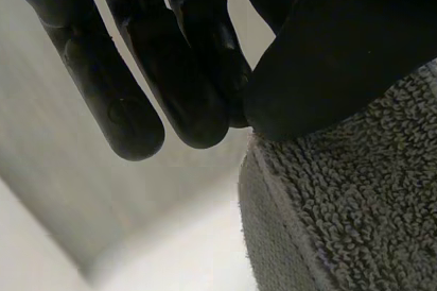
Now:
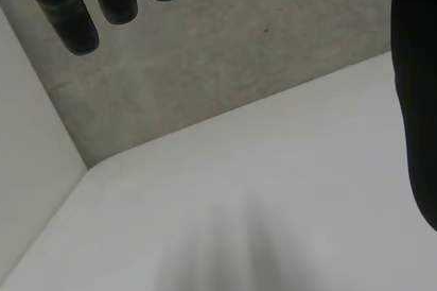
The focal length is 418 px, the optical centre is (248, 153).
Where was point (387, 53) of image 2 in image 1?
hidden
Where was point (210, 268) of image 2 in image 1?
out of view
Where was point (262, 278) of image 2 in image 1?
out of view
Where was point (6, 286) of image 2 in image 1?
out of view
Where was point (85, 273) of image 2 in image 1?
out of view
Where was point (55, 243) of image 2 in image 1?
out of view
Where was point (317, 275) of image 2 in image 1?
out of view
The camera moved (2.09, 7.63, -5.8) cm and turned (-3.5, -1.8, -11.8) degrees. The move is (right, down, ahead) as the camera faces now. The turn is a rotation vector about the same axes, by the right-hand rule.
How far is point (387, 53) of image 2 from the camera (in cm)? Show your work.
In image 1: hidden, so can't triangulate
Depth by eye ≈ 66.4 cm
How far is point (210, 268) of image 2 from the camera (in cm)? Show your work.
In image 1: out of view, so can't triangulate
Depth by eye ≈ 29.7 cm
